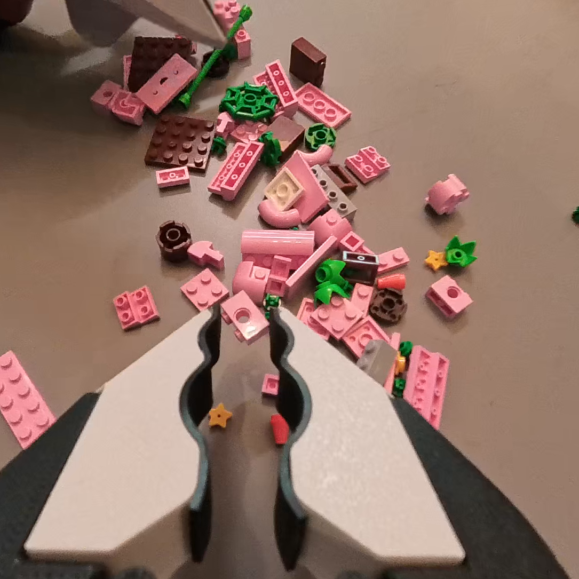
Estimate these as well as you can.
please estimate depth for the spot at (413, 92)
Measure in inches. Round it.
It's roughly 10 inches from the lens.
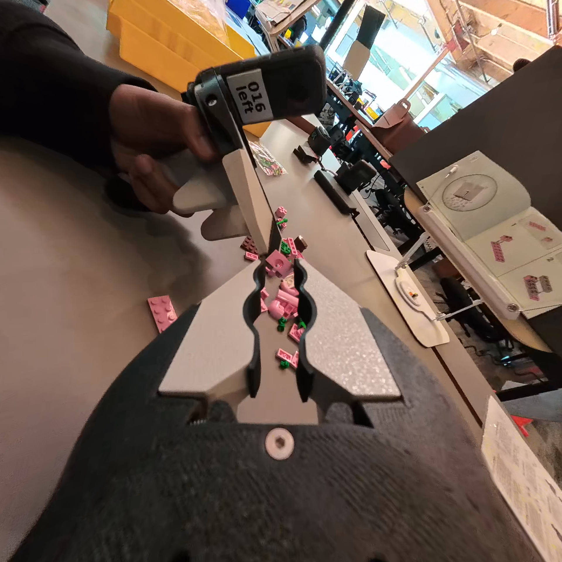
please estimate depth for the yellow bin near (170, 39)
Measure in inches. Round it.
It's roughly 14 inches from the lens.
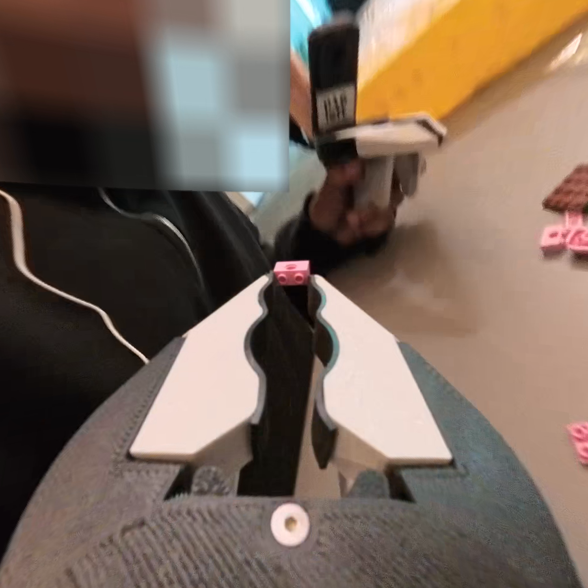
please estimate depth for the small pink rectangular lego brick near (291, 273)
Measure in inches. Round it.
It's roughly 6 inches from the lens.
